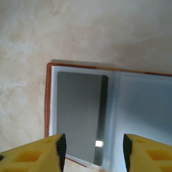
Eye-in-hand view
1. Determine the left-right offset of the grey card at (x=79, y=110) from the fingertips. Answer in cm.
1.4 centimeters left.
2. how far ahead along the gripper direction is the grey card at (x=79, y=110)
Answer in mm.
Approximately 42 millimeters.
